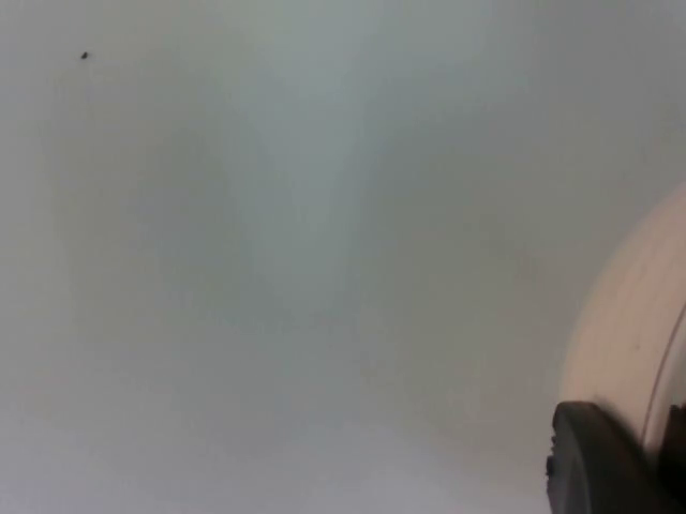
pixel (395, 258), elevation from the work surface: 0.0cm.
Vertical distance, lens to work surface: 21.4cm.
